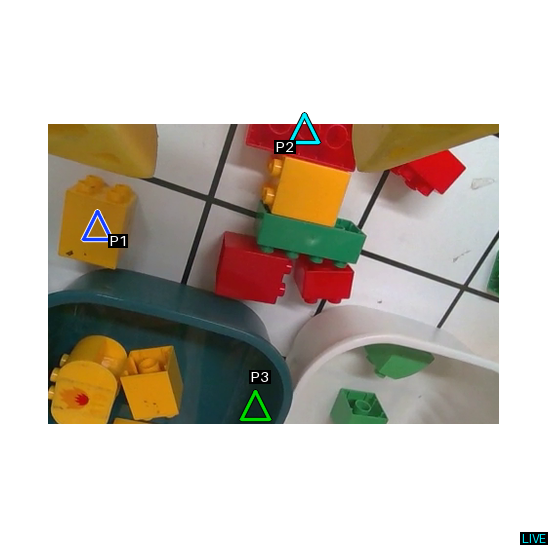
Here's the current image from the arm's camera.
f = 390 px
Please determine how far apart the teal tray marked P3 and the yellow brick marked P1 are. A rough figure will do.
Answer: approximately 16 centimeters
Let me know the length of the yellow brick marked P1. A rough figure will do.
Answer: approximately 5 centimeters
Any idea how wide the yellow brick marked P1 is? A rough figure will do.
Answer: approximately 3 centimeters
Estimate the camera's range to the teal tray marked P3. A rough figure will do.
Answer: approximately 28 centimeters
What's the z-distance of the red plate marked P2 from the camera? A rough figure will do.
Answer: approximately 21 centimeters
